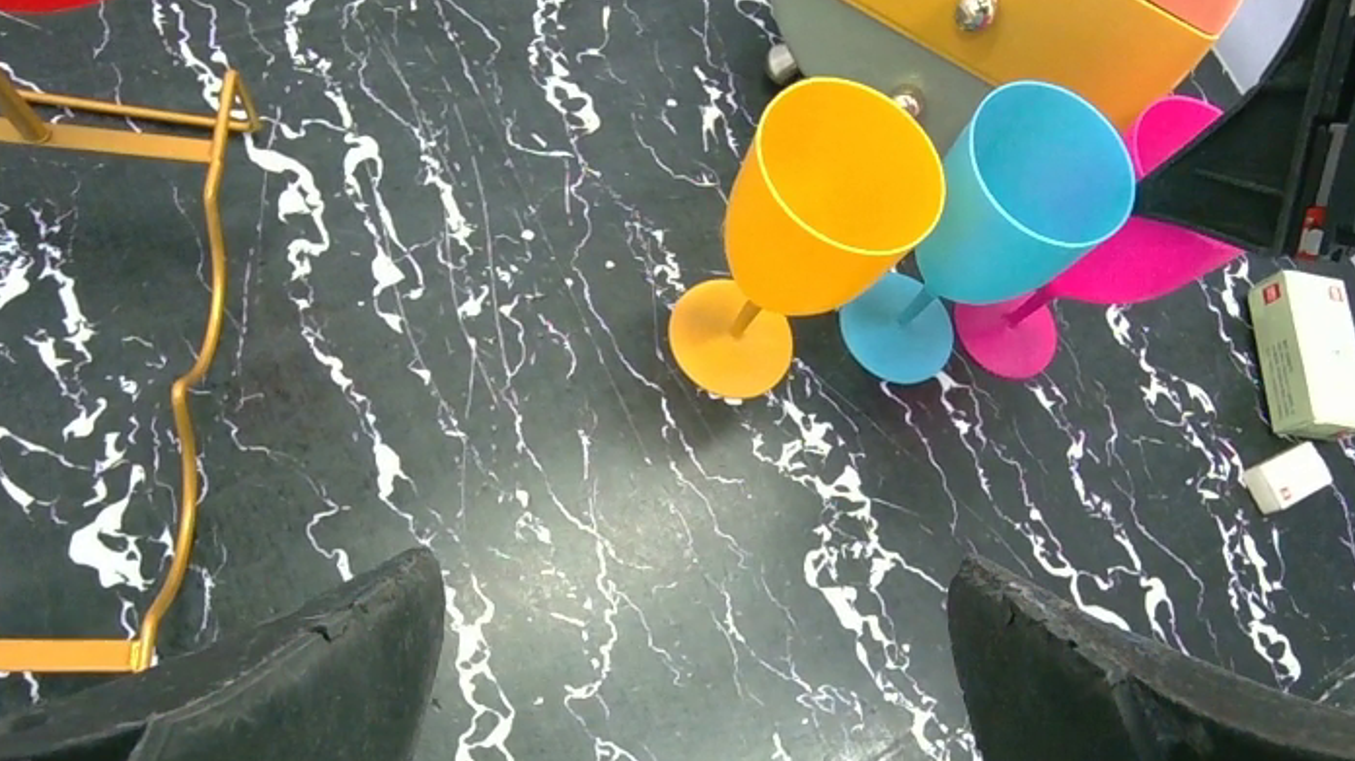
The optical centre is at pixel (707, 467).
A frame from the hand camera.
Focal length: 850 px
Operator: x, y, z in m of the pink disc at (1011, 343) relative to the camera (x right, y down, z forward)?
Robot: [0.196, -0.080, 0.541]
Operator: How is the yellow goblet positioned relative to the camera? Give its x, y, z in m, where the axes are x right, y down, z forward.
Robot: [0.063, -0.133, 0.395]
